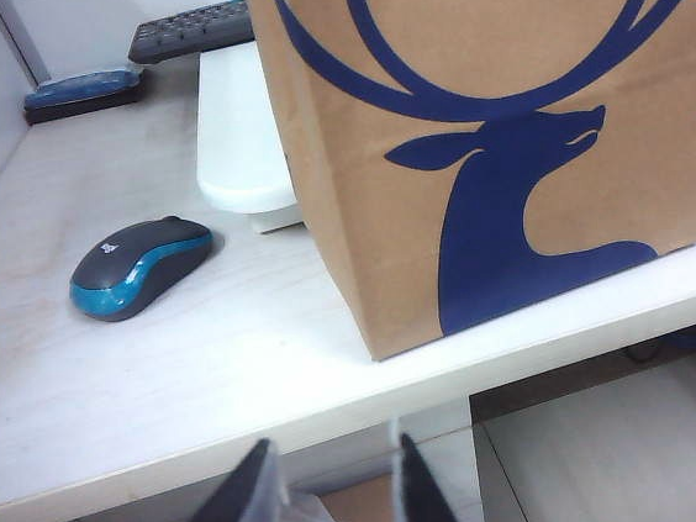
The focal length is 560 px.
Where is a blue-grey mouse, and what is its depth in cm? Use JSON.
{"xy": [140, 265], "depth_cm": 34.6}
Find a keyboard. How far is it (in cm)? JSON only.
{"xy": [190, 30], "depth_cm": 61.4}
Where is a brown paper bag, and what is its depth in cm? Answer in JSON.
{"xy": [504, 117], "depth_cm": 23.7}
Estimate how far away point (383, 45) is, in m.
0.206
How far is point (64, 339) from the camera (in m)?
0.343
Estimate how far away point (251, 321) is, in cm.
33.5
